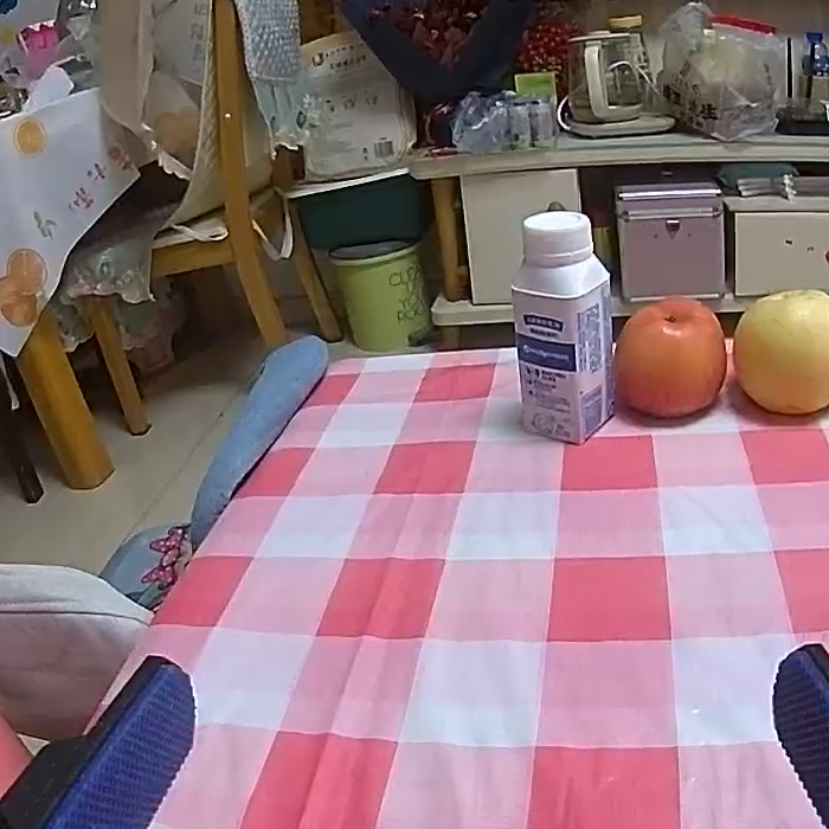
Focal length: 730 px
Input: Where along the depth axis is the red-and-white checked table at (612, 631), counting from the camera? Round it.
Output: ~31 cm.
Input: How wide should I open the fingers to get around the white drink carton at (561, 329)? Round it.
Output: ~6 cm.
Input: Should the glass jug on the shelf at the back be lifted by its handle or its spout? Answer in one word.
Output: handle
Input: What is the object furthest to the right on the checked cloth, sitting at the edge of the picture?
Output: a yellow-green fruit
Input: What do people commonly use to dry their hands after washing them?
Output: a towel
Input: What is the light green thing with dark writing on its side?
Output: a bin
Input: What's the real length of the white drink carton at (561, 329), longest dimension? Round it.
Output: ~14 cm.
